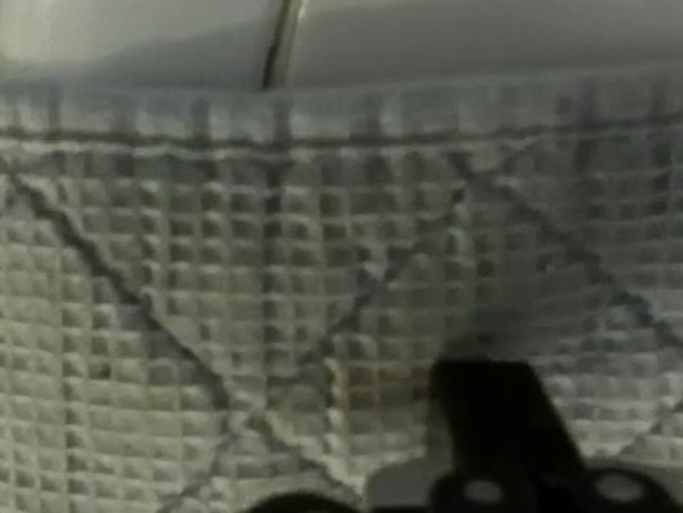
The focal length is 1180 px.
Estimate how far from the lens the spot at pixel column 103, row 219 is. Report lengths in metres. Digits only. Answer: 0.17
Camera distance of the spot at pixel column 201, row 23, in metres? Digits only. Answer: 0.17
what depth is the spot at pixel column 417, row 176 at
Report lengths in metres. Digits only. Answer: 0.17
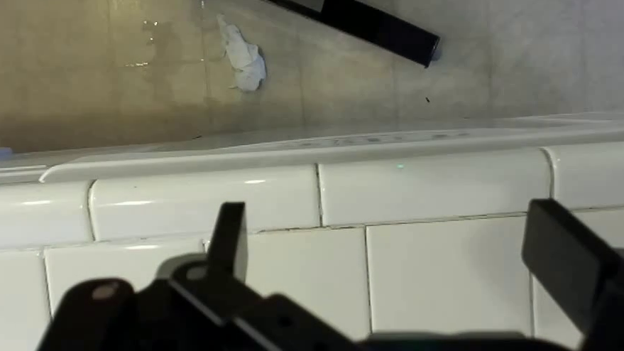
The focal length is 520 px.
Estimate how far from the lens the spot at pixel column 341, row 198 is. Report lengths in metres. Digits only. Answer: 0.36
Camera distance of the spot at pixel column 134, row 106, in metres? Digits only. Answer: 1.35
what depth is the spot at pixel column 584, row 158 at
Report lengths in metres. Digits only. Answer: 0.36
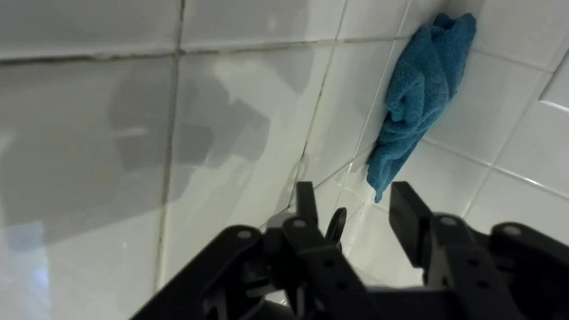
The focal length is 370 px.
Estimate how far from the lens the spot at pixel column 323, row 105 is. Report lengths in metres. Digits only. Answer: 0.22
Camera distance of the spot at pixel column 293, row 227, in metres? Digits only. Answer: 0.12
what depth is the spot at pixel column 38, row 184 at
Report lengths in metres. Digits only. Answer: 0.09
